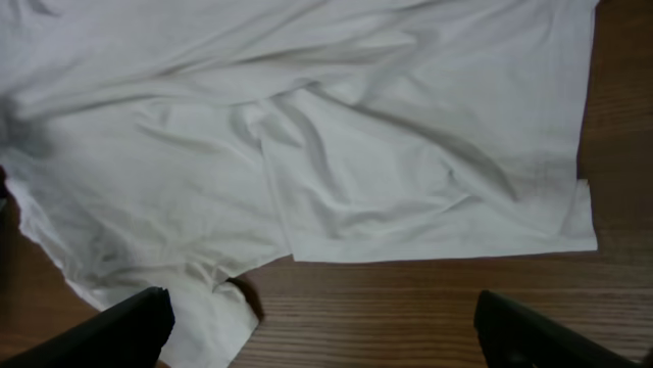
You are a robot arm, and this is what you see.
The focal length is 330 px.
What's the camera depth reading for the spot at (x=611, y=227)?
Its depth is about 9.9 in.
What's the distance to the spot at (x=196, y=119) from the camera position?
13.6 in, roughly.
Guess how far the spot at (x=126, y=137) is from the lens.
14.8 in.
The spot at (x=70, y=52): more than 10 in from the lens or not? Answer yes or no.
Yes.
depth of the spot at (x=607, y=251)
Close to 10.0 in.
